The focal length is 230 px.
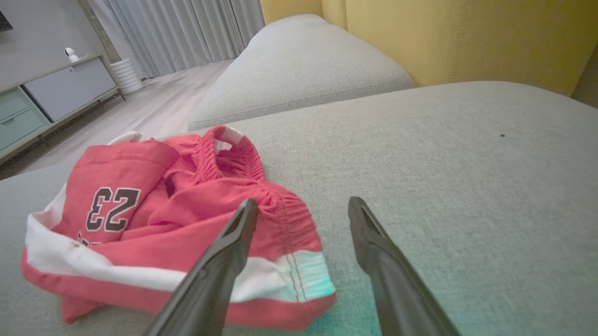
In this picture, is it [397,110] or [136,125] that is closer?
[397,110]

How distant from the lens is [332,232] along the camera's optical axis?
15.4 cm

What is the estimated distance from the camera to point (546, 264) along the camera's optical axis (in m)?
0.117

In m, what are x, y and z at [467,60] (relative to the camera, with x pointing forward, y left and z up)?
(0.426, -0.321, 0.240)

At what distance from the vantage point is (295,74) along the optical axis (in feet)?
1.823

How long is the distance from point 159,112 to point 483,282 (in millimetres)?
2274

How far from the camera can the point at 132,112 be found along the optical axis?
6.789ft

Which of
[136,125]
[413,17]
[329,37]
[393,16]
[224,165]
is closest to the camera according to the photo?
[224,165]

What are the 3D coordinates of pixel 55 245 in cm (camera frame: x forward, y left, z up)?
(12.1, 13.5, -3.3)

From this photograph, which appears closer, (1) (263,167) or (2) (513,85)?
(1) (263,167)

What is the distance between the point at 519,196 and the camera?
15.1 cm

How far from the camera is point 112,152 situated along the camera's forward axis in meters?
0.178

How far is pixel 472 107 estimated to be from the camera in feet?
0.845

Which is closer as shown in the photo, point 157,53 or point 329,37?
point 329,37

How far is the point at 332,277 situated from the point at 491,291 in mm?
80

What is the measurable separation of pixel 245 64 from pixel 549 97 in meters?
0.771

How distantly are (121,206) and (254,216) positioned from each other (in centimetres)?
11.8

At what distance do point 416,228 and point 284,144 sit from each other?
15.9 cm

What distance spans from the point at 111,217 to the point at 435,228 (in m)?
0.214

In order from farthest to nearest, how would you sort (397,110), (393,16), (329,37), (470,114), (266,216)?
(329,37) → (393,16) → (397,110) → (470,114) → (266,216)

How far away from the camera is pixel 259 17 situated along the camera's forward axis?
2.972 metres

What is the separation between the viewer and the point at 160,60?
10.752 feet

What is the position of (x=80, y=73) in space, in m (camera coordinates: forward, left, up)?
(2.051, 2.049, 1.066)
